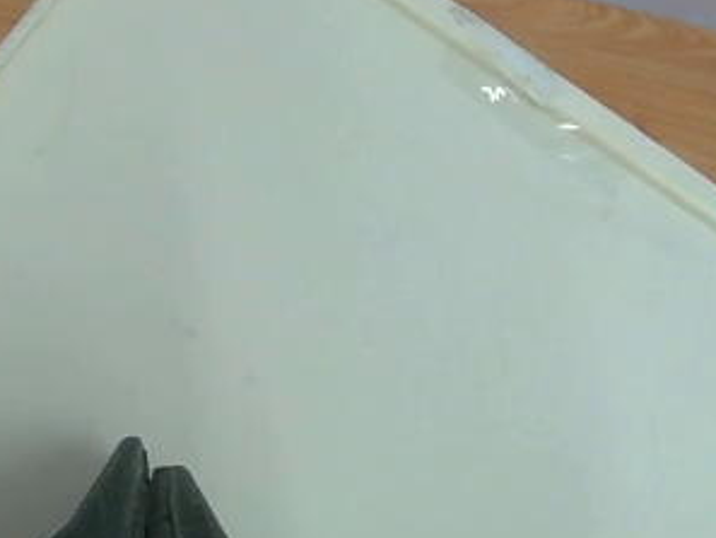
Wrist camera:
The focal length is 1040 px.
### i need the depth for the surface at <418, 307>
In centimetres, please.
around 18.4 centimetres

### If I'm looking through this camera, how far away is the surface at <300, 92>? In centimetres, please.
around 19.2 centimetres

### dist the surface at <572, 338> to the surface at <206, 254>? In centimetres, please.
around 7.0 centimetres

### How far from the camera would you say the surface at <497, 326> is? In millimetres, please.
around 190 millimetres

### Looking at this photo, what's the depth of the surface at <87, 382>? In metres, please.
around 0.151 metres

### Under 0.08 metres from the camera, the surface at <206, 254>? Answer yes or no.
no

